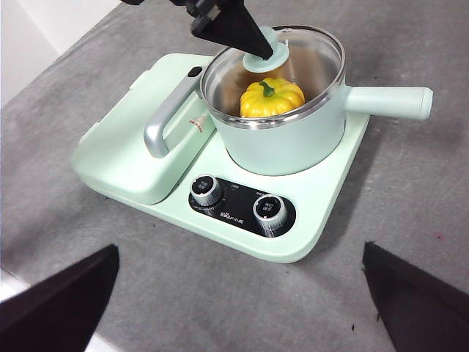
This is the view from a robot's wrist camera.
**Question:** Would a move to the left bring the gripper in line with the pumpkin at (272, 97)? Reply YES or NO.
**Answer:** NO

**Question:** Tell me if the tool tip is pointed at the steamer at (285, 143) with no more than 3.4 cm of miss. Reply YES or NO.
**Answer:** NO

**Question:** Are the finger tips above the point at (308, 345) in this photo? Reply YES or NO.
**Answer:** YES

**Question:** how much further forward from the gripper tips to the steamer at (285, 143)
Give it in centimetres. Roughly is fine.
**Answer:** 22

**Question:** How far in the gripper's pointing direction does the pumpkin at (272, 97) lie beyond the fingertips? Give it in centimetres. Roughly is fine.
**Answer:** 28

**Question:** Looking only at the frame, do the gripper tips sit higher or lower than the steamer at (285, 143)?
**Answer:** lower

